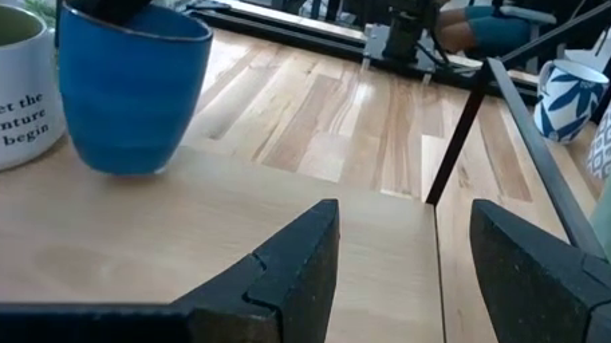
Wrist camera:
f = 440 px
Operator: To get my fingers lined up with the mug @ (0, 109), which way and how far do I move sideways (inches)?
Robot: About 9.5 inches to the left, I think.
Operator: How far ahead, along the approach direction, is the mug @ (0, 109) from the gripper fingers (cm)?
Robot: Still 16.2 centimeters.
